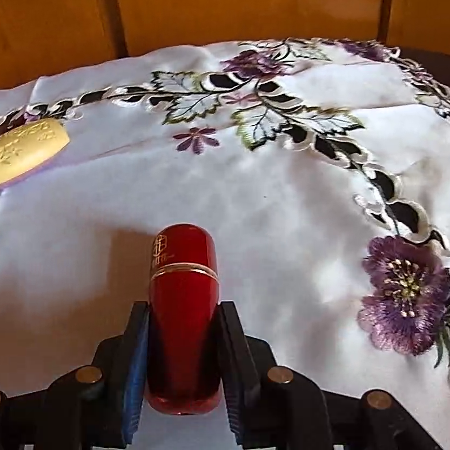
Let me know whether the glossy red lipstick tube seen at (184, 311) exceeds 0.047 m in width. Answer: No
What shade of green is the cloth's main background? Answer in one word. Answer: White
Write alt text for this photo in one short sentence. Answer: A black gripper reaches around a shiny red tube on a white cloth embroidered with flowers.
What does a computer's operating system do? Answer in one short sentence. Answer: It manages the hardware and lets other programs run.
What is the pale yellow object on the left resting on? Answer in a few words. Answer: On the embroidered cloth
